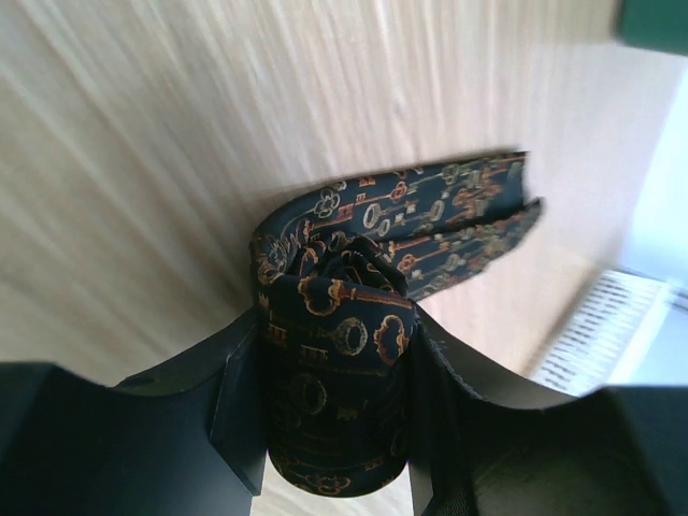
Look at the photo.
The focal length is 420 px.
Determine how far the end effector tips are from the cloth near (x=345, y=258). 1.8 cm.
